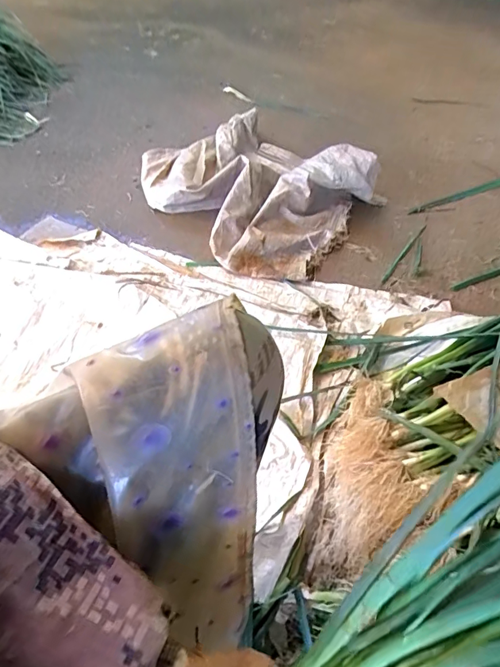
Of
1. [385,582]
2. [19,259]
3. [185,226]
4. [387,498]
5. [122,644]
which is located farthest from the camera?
[185,226]

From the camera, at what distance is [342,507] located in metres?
0.605

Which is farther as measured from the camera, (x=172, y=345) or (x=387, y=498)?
(x=387, y=498)

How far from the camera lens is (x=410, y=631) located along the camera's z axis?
30.5 centimetres

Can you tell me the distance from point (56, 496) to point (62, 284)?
0.734m

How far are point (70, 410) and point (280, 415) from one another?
45.0 cm

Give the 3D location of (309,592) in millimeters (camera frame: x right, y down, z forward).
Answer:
(78, 340, 588)

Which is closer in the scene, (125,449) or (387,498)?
(125,449)

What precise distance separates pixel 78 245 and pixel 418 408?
2.690 feet

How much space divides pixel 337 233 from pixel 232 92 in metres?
0.713

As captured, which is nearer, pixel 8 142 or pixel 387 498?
pixel 387 498

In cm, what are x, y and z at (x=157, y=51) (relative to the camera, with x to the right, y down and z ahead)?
(-35.3, -107.7, 171.4)

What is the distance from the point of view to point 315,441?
705mm

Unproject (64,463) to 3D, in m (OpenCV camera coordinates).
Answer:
(-0.141, 0.098, 0.340)

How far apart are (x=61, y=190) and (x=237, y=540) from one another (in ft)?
3.691

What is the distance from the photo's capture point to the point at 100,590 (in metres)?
0.297

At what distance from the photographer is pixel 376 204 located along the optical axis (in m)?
1.046

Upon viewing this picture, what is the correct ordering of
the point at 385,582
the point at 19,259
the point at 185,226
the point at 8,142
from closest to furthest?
the point at 385,582
the point at 19,259
the point at 185,226
the point at 8,142

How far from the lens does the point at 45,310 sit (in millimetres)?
931

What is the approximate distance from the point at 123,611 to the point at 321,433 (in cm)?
45.9

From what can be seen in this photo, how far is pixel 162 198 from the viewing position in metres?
1.126

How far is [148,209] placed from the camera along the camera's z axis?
1.149m

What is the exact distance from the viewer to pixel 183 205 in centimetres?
110.2
